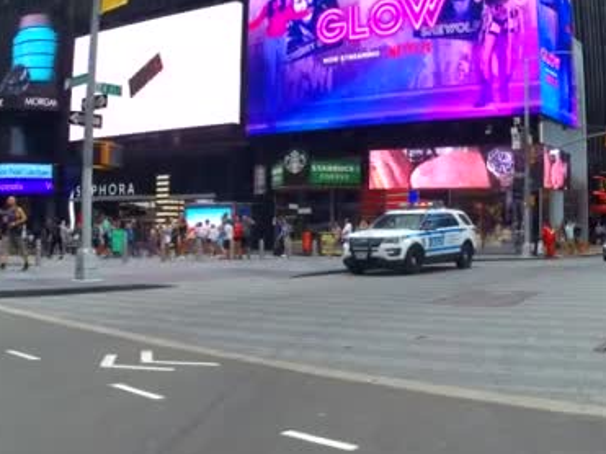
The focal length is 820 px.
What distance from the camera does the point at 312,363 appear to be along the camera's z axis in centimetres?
925

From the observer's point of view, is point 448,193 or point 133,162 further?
point 133,162

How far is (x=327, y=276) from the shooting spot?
2276 cm

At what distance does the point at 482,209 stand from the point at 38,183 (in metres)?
32.4

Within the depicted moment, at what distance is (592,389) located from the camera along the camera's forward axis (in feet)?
24.6

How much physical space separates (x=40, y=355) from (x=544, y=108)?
114ft

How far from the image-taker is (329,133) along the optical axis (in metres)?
45.6

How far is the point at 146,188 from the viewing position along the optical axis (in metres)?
51.8

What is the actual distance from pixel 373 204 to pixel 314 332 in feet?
107

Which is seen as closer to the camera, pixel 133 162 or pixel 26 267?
pixel 26 267

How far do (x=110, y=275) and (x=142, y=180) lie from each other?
30.7 meters

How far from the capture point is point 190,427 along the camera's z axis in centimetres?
623

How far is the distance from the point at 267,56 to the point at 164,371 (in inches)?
1589

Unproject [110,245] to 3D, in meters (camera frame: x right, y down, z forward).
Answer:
(-8.76, 0.86, 37.65)

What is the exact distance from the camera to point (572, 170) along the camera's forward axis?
48.0 metres

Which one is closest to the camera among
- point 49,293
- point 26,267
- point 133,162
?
point 49,293

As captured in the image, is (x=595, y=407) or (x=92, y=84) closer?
(x=595, y=407)

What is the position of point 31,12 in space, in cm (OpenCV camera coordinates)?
(-2012, -1594, 6208)

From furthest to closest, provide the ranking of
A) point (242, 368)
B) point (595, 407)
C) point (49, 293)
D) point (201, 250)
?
point (201, 250) > point (49, 293) > point (242, 368) > point (595, 407)

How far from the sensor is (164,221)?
50056 millimetres

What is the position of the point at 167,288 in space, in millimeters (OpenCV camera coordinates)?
(-3138, 1421, 19109)

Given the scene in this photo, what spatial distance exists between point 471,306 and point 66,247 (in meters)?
29.7

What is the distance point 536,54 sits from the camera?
129ft
